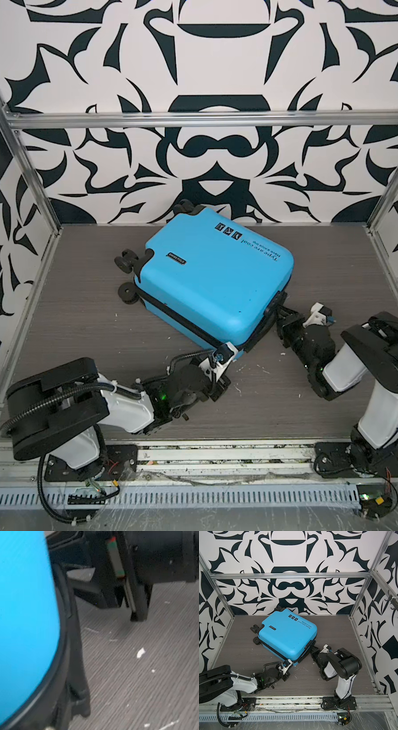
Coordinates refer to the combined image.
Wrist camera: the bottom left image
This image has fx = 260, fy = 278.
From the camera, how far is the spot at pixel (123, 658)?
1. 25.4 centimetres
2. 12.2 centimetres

1. 25.4 centimetres

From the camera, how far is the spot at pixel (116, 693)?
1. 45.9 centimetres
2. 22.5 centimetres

2. 22.5 centimetres

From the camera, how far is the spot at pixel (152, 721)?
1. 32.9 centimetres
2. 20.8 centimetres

2. 20.8 centimetres

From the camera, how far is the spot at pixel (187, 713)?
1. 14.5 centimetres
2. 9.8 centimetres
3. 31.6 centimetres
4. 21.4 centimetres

4. 21.4 centimetres

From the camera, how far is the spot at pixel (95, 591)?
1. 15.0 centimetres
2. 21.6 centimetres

2. 21.6 centimetres

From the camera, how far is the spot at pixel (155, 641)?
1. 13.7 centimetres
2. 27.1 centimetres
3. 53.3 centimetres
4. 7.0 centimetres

2. 27.1 centimetres

